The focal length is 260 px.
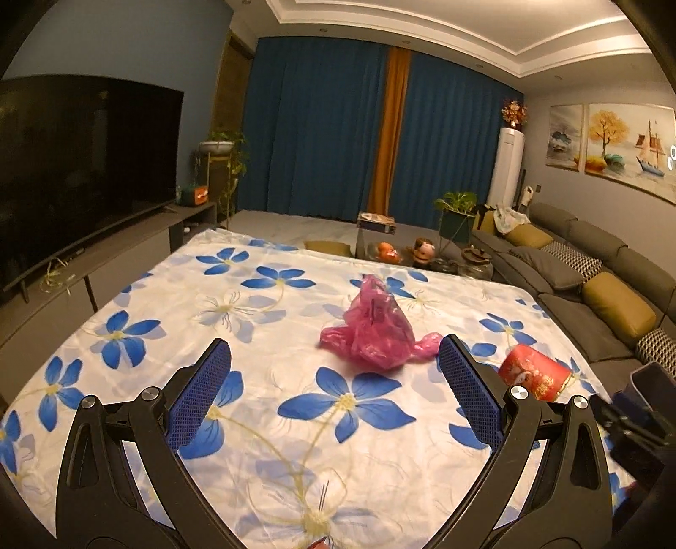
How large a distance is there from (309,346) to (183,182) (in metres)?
2.087

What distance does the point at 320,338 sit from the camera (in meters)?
0.283

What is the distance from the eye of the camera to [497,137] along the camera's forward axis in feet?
8.265

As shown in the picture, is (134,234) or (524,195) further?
(524,195)

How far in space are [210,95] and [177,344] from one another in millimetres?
2491

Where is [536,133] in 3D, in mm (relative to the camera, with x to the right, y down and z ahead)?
(2455, -1658, 2092)

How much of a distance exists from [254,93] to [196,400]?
3425 mm

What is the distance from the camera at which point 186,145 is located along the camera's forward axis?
166.9cm

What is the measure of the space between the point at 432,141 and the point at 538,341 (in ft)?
9.865

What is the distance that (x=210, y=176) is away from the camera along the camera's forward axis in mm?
1852

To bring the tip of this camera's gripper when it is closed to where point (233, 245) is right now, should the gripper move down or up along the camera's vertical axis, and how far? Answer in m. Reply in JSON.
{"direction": "up", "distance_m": 0.083}

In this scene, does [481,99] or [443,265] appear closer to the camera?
[443,265]

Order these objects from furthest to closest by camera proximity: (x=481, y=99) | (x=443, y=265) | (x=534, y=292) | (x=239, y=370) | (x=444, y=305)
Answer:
(x=481, y=99) > (x=534, y=292) > (x=443, y=265) > (x=444, y=305) > (x=239, y=370)

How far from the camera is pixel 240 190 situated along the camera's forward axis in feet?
9.990

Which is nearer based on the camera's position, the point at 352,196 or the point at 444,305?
the point at 444,305

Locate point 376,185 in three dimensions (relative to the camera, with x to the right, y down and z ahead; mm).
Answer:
(489, -1002, 2939)

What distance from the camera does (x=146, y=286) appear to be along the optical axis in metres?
0.310

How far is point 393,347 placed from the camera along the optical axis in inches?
9.24

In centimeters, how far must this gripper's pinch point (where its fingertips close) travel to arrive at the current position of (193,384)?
7.7

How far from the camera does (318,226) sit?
2.857 m

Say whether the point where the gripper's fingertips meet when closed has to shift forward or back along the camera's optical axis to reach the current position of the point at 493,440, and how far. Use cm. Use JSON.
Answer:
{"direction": "back", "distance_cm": 7.7}

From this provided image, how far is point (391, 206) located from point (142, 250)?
2.702m

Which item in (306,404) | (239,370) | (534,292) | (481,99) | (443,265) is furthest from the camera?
(481,99)

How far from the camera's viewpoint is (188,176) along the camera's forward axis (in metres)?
1.812

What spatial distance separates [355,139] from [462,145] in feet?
4.391

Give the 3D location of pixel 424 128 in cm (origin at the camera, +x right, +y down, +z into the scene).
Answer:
(106.0, -167.9, 262.1)

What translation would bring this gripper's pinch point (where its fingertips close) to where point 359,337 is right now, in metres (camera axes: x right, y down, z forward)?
(0.023, 0.028, 0.103)
